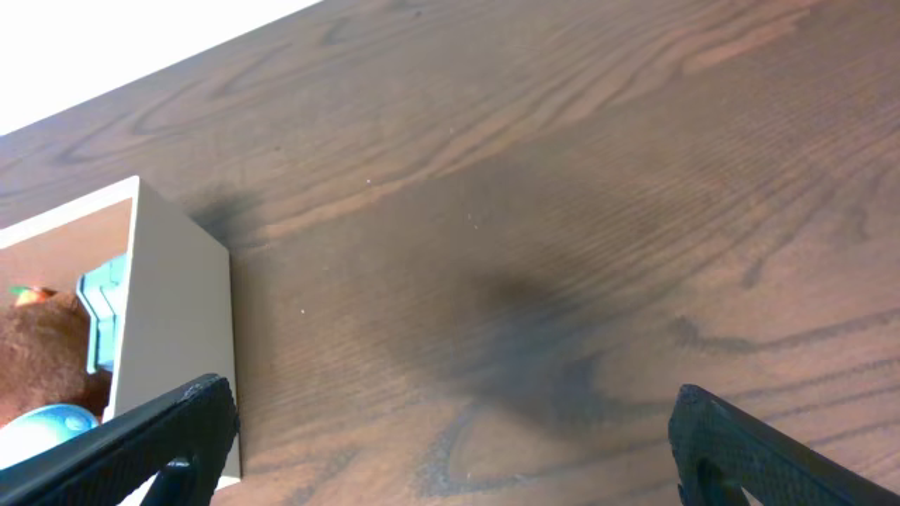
Across and up/down, how far is the light blue round cup from where the TCP is pointing? (Unit: centimetres) Reply in plain English.
21.9cm to the left and 12.0cm down should do it.
Give the lateral move that would center the gripper on the brown plush toy. (Unit: centimetres) Reply in plain English.
About 26.4cm to the left.
How far off is the light blue round cup from whoever took this picture? (Unit: centimetres) Reply in plain English.
Maybe 24.9cm.
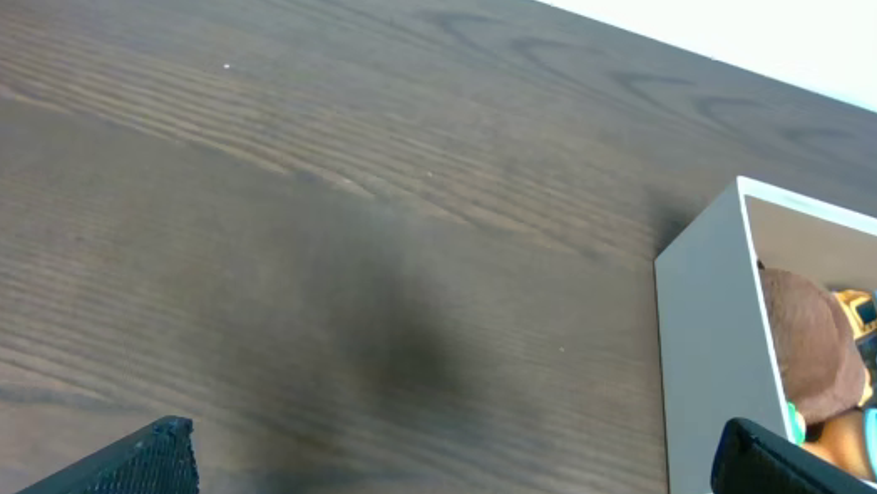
Give the lateral move that would center the gripper on the brown plush toy. (Unit: centimetres) Reply in plain English.
About 21.0cm to the right.
How far off is the brown plush toy from whoever took this picture? (Unit: centimetres) Reply in plain English.
Maybe 30.2cm.
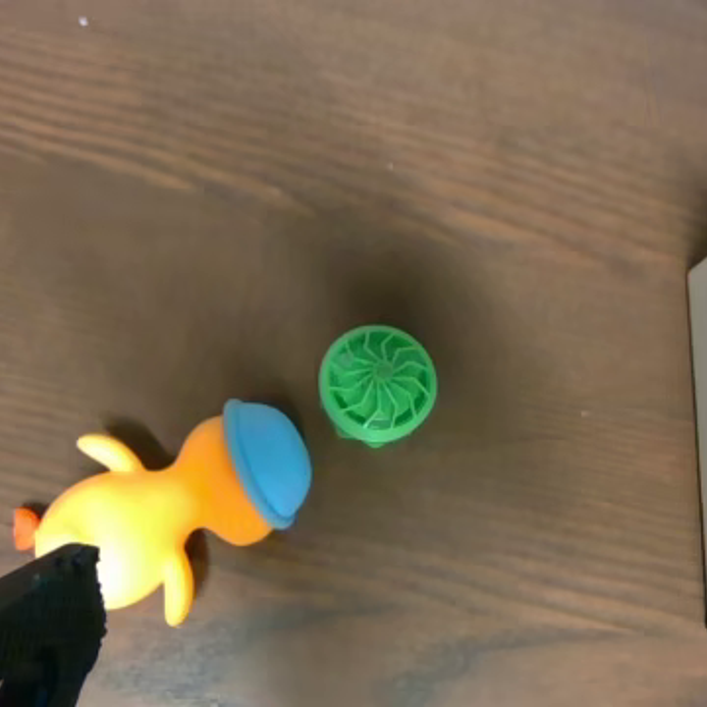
Give the lateral move that would center the gripper on the green round toy at pixel (x=378, y=374). (Unit: centimetres) Reply in plain English.
About 0.8cm to the left.
How far off is the green round toy at pixel (x=378, y=374) from whoever took this picture? (Unit: centimetres) Reply in plain English.
Maybe 27.6cm.
